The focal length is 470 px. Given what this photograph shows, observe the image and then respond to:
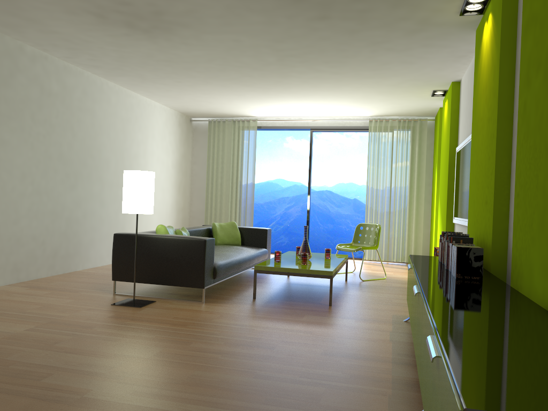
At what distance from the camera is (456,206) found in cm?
566

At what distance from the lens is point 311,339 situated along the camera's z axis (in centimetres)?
351

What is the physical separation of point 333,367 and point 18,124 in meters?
4.31

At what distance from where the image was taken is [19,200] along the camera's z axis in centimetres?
523

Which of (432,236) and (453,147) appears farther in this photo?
(432,236)

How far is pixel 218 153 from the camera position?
9.37 meters

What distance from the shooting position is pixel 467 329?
1.67 meters

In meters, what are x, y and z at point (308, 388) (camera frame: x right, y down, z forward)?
(0.19, 0.99, 2.57)

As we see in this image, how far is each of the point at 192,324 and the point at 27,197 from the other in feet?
9.23

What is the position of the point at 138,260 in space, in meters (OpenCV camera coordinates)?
(-1.34, 0.55, 4.72)

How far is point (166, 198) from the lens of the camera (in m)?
8.59

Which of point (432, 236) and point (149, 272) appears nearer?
point (149, 272)

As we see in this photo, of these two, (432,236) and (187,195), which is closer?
(432,236)

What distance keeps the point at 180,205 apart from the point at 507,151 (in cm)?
685

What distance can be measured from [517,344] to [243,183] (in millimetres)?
7863

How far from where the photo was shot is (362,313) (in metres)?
4.44

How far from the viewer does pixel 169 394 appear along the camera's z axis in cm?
243

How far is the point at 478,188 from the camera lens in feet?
12.6

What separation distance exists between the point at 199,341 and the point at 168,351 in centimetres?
30

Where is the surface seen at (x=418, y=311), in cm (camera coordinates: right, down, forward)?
(78, 57, 255)

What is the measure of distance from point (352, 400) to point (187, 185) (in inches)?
293

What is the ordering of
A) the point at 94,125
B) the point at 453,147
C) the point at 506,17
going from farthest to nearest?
the point at 94,125, the point at 453,147, the point at 506,17

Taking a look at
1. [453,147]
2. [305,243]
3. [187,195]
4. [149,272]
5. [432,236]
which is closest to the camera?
[149,272]
